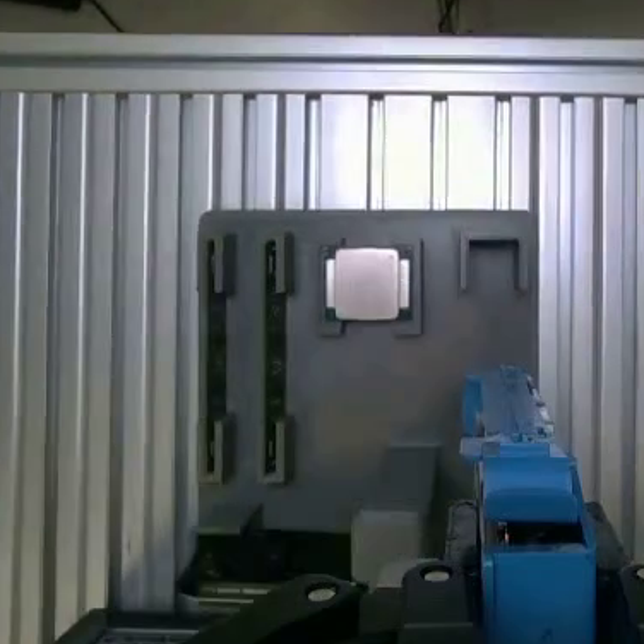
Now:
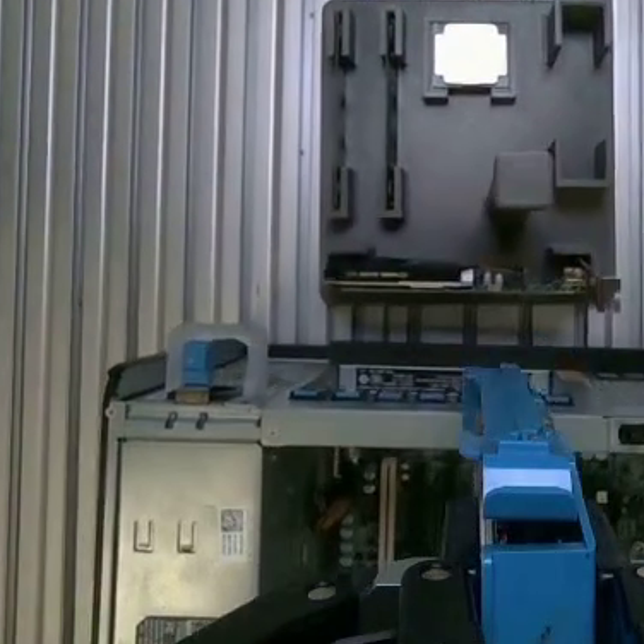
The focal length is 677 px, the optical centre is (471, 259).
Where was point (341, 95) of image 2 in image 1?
[219, 329]
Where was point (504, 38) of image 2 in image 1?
[406, 264]
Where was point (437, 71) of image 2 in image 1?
[329, 303]
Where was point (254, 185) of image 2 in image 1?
[123, 428]
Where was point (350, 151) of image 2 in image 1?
[230, 395]
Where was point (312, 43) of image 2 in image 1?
[189, 262]
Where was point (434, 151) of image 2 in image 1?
[328, 392]
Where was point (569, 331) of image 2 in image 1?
hidden
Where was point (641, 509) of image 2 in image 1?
out of view
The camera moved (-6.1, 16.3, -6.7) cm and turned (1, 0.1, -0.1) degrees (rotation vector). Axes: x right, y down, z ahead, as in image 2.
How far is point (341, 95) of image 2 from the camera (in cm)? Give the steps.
Same point in image 1: (219, 329)
Lens distortion: small
Without the rotation = (219, 329) rotated by (-1, -0.1, 0.1) degrees = (217, 341)
Parallax in y = 341 − 95 = 246 px
Pixels from centre = 341 − 259 = 82 px
Depth = (focal length × move down − pixels from centre × move ahead) ÷ parallax = (677 × 16.3 − 82 × (-6.7)) ÷ 246 = (11035.1 − (-549.4)) ÷ 246 = 11584.5 ÷ 246 = 47.1 cm
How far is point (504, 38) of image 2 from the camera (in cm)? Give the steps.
Same point in image 1: (406, 264)
Lens distortion: small
Without the rotation = (406, 264) rotated by (-1, -0.1, 0.1) degrees = (405, 276)
Parallax in y = 276 − 38 = 238 px
Pixels from centre = 276 − 259 = 17 px
Depth = (focal length × move down − pixels from centre × move ahead) ÷ parallax = (677 × 16.3 − 17 × (-6.7)) ÷ 238 = (11035.1 − (-113.9)) ÷ 238 = 11149 ÷ 238 = 46.8 cm
